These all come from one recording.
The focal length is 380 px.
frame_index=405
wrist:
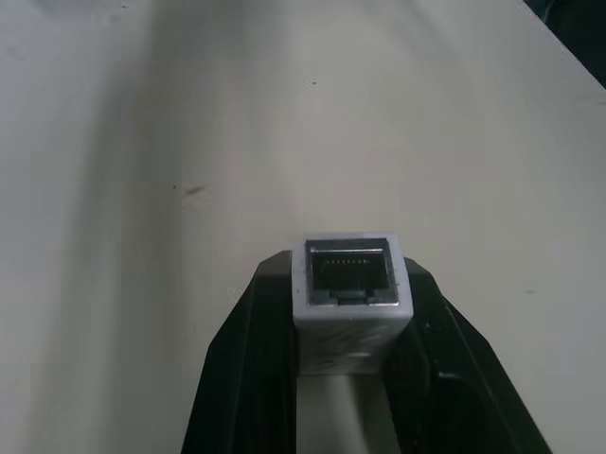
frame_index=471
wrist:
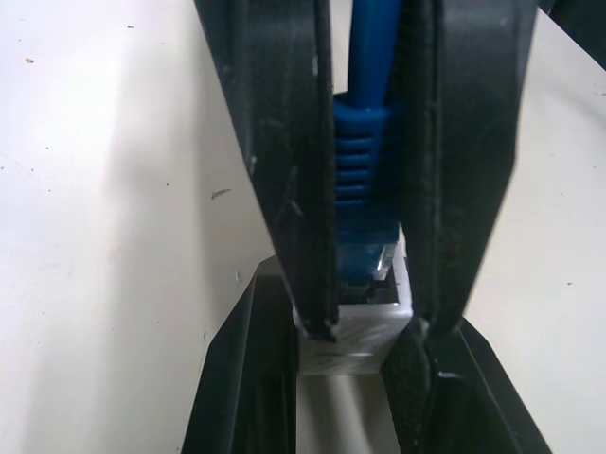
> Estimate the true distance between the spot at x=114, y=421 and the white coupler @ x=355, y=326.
6.1 cm
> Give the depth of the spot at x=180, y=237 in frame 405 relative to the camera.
11.0 cm
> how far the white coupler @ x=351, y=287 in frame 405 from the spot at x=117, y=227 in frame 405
7.8 cm
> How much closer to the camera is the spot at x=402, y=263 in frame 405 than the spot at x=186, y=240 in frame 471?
4.3 cm
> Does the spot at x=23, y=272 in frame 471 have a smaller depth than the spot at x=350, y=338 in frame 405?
No
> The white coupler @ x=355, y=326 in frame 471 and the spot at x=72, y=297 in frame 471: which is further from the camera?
The spot at x=72, y=297 in frame 471
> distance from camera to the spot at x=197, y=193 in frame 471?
12.6 cm
